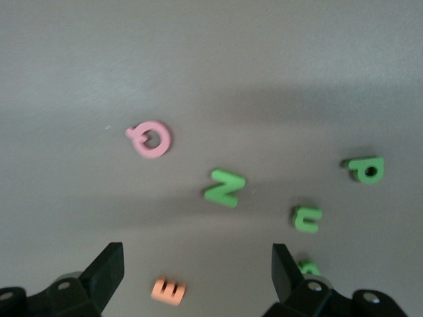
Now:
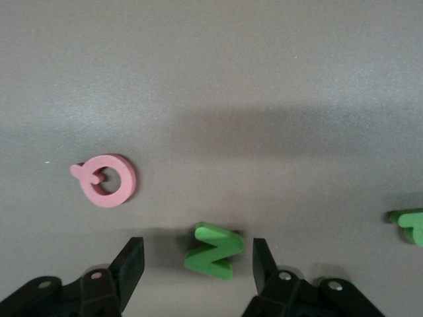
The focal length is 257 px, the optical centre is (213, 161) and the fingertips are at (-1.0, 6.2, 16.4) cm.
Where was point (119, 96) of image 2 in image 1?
[158, 79]
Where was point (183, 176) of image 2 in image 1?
[203, 136]
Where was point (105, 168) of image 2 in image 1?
[149, 130]
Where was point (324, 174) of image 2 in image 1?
[300, 134]
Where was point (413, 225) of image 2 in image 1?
[358, 167]
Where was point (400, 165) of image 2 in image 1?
[351, 128]
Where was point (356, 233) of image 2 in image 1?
[321, 176]
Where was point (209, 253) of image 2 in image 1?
[221, 188]
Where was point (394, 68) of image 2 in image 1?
[348, 59]
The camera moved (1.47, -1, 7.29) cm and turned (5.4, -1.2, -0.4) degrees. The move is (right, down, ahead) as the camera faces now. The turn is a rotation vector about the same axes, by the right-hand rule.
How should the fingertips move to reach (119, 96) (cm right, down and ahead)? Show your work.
In image 1: (158, 79)
Lens distortion: small
Corrected for the turn = (158, 79) rotated by (-5.4, 1.2, 0.4) degrees = (165, 105)
Shift in x = 165 - 119 = 46 px
Pixels from centre = 165 - 213 = -48 px
Depth = (focal length × move right - pixels from centre × move ahead) / shift = (257 × 1.47 - (-48) × 7.29) / 46 = (377.79 - (-349.92)) / 46 = 727.71 / 46 = 15.8 cm
Right of the camera = (x - centre x) × depth / focal length = (119 - 213) × 15.8 / 257 = -5.8 cm
Down from the camera = (y - centre y) × depth / focal length = (96 - 161) × 15.8 / 257 = -4.0 cm
From the fingertips = (right, down, depth) - fingertips = (-5.8, -4.0, 15.8) - (-1.0, 6.2, 16.4) = (-4.8, -10.2, -0.6) cm
Between the fingers? no
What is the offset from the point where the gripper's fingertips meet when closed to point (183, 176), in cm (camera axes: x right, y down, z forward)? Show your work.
In image 1: (203, 136)
Lens distortion: small
Corrected for the turn = (203, 136) rotated by (-5.4, 1.2, 0.4) degrees = (209, 160)
Shift in x = 209 - 183 = 26 px
Pixels from centre = 209 - 213 = -4 px
Depth = (focal length × move right - pixels from centre × move ahead) / shift = (257 × 1.47 - (-4) × 7.29) / 26 = (377.79 - (-29.16)) / 26 = 406.95 / 26 = 15.7 cm
Right of the camera = (x - centre x) × depth / focal length = (183 - 213) × 15.7 / 257 = -1.8 cm
Down from the camera = (y - centre y) × depth / focal length = (176 - 161) × 15.7 / 257 = 0.9 cm
From the fingertips = (right, down, depth) - fingertips = (-1.8, 0.9, 15.7) - (-1.0, 6.2, 16.4) = (-0.8, -5.3, -0.7) cm
Between the fingers? no
